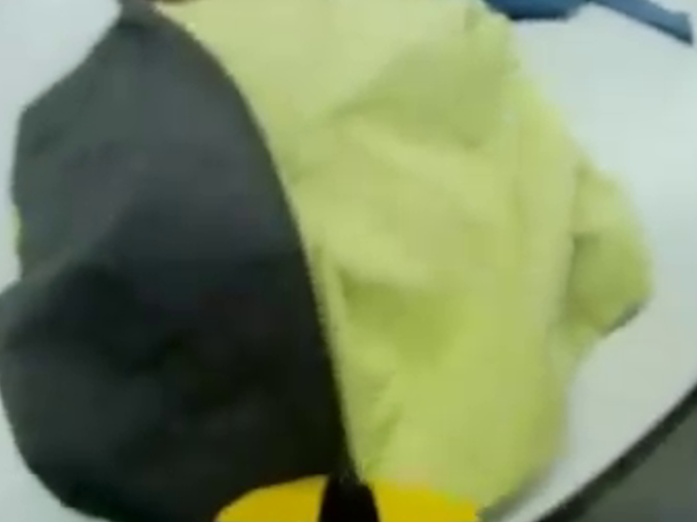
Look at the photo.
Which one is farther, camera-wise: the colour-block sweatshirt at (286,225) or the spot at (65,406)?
The colour-block sweatshirt at (286,225).
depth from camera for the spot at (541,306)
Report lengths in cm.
11.9 centimetres.
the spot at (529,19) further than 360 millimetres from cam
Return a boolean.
False
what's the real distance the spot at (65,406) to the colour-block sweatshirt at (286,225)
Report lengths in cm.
7.8 centimetres.
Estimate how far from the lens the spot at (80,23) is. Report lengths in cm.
31.7 centimetres.
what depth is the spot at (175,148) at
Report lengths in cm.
13.4 centimetres.
